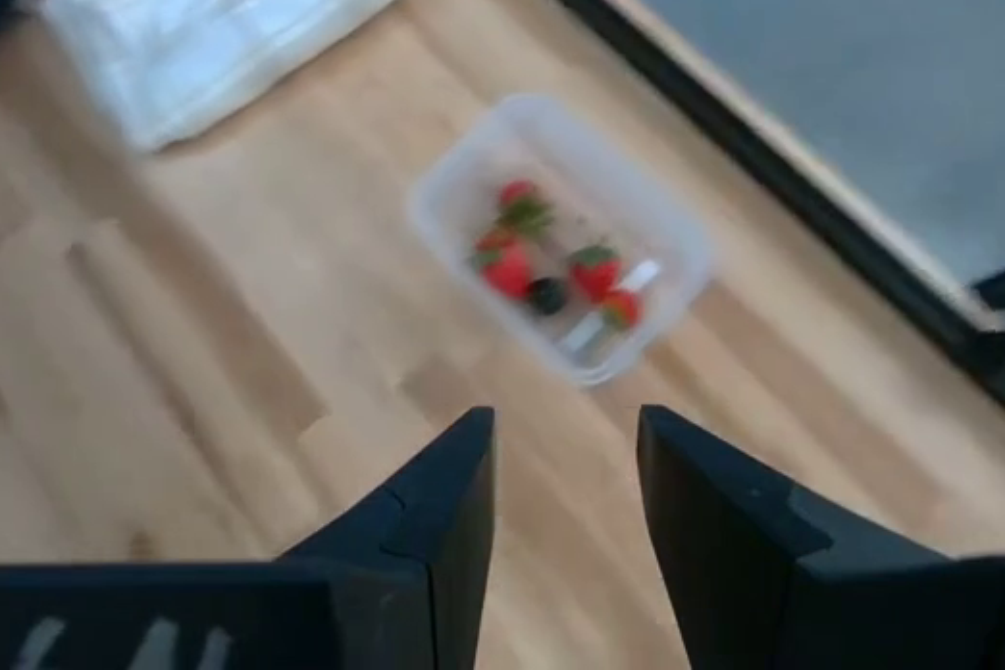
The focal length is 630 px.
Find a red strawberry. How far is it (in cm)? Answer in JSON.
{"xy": [593, 262], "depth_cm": 40.8}
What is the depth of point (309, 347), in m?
0.43
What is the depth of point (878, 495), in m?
0.38
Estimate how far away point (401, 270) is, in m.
0.44
